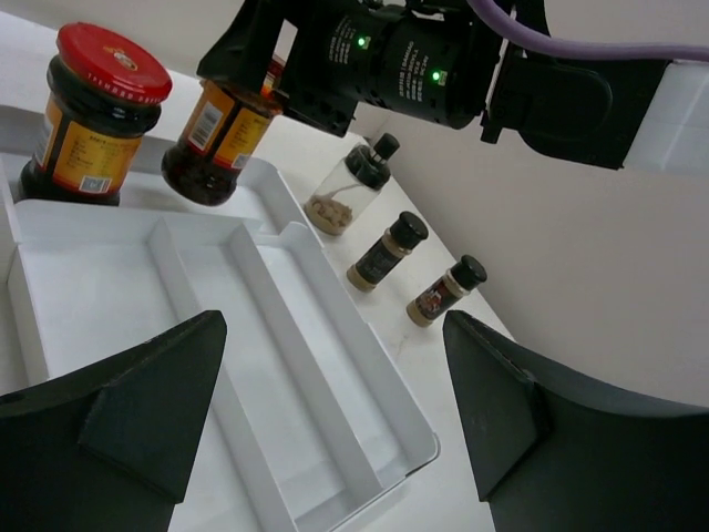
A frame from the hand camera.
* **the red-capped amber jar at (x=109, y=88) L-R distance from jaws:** left by 0.135 metres
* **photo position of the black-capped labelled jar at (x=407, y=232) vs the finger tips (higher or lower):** higher
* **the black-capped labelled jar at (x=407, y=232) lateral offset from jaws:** right by 0.071 metres
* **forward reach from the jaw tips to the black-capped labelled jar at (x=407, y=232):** 0.253 metres
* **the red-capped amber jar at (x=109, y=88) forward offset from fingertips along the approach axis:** 0.161 metres
